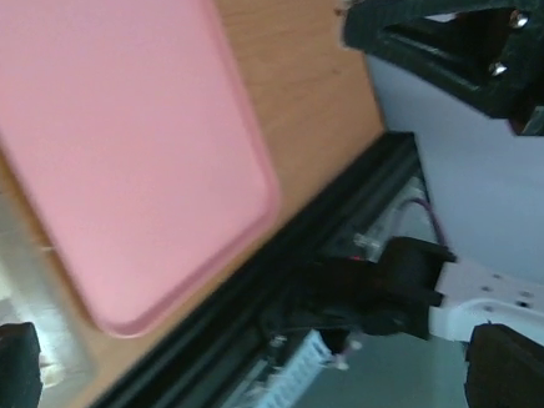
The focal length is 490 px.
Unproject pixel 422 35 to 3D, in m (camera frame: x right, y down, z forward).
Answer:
(0.061, -0.069, 0.198)

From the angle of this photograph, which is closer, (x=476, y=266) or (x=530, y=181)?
(x=476, y=266)

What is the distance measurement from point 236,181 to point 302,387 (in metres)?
0.25

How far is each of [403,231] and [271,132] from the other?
312 mm

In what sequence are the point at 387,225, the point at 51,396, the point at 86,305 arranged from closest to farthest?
the point at 51,396 → the point at 86,305 → the point at 387,225

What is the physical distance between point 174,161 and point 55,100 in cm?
11.1

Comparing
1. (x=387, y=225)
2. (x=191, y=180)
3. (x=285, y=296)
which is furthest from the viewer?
(x=387, y=225)

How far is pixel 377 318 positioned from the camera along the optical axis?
0.46 metres

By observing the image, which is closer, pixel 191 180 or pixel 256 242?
pixel 191 180

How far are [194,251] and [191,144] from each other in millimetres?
94

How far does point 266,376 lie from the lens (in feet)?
1.64

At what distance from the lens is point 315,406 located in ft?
1.85

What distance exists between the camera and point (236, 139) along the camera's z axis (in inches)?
18.26

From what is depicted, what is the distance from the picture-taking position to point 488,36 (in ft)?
0.63

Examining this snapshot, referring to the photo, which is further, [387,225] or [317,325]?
[387,225]

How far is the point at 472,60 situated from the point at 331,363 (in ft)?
1.50

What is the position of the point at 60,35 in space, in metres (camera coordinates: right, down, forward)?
(-0.149, -0.118, 0.330)

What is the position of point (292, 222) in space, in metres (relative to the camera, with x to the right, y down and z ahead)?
(0.022, 0.020, 0.534)

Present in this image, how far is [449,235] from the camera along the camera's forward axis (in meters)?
0.81

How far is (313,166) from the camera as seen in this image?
0.56 metres

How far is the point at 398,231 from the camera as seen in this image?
0.71 metres

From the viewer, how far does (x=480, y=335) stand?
9.3 cm

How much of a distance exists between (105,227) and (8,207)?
3.25 inches
